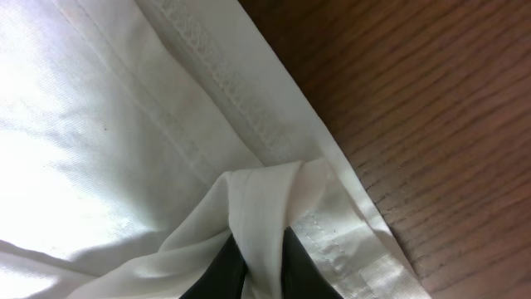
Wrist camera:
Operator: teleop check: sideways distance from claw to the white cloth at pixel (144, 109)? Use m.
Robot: left by 0.037 m
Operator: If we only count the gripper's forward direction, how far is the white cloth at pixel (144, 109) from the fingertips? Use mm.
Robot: 10 mm
